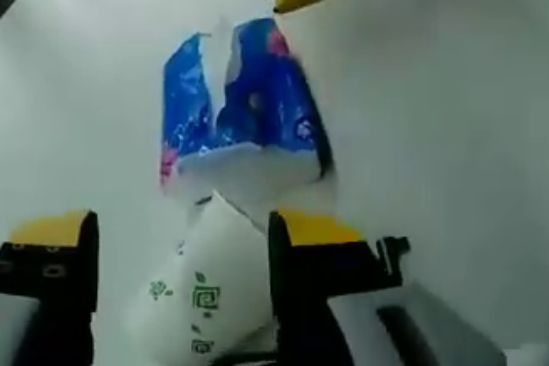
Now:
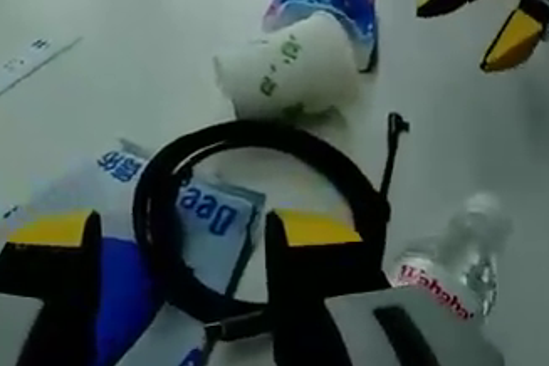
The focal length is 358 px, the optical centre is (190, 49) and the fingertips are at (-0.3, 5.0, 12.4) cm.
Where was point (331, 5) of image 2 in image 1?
[233, 142]
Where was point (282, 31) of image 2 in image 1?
[188, 256]
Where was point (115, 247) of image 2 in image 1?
out of view
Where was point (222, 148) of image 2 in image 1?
out of view
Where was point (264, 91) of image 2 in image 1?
[201, 351]
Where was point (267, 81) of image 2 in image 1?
[199, 342]
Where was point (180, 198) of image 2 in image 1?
out of view
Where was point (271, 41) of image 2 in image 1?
[181, 288]
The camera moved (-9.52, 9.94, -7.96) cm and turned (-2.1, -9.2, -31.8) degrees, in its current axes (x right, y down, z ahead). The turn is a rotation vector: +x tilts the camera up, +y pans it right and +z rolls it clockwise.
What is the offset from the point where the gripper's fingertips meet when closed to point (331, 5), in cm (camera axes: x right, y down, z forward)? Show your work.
In image 1: (233, 142)
Lens distortion: small
Without the rotation = (233, 142) rotated by (2.1, 9.2, 31.8) degrees = (236, 155)
Shift in y = 155 - 5 = 150 px
Pixels from centre = 155 - 49 = 106 px
Depth = (focal length · move down - pixels from centre · move ahead) / shift = (358 · 9.94 - 106 · (-7.96)) / 150 = (3558.52 - (-843.76)) / 150 = 4402.28 / 150 = 29.3 cm
Right of the camera ≈ 12.3 cm
Down from the camera ≈ -3.8 cm
Offset = (right, down, depth) - fingertips = (12.3, -3.8, 29.3) - (-0.3, 5.0, 12.4) = (12.6, -8.8, 16.9) cm
Is that point where the fingertips would close? no
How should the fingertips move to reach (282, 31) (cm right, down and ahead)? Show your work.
In image 1: (188, 256)
Lens distortion: too large to triangulate
Estimated depth ≈ 23.7 cm
Right of the camera ≈ 6.3 cm
Down from the camera ≈ -1.2 cm
Offset = (right, down, depth) - fingertips = (6.3, -1.2, 23.7) - (-0.3, 5.0, 12.4) = (6.6, -6.2, 11.3) cm
Is that point where the fingertips would close? no
